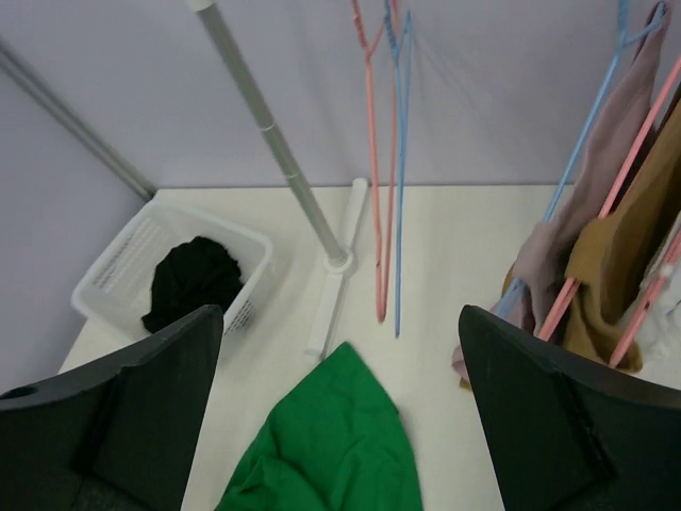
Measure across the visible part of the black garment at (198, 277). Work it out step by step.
Real size ≈ 17.8 cm
Opposite edges: (151, 291), (237, 266)
Apparent size = √((237 - 151)² + (291 - 266)²) = 90 px
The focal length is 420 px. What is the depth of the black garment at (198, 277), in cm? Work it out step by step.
Distance from the camera = focal length · real size / apparent size = 420 · 17.8 / 90 = 83.1 cm
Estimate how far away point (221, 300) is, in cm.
73.8
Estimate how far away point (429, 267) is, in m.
0.700
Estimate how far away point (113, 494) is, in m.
0.079
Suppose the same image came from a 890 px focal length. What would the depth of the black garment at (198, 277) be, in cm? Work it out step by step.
Distance from the camera = focal length · real size / apparent size = 890 · 17.8 / 90 = 176.0 cm
